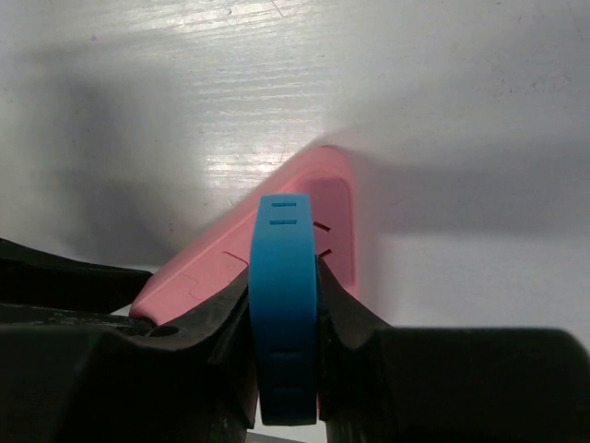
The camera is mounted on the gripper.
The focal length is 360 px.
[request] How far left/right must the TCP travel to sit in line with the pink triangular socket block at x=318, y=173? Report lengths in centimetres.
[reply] It comes to 1.1 cm right.
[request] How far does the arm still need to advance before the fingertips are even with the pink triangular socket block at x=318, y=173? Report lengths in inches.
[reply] 0.9 in.
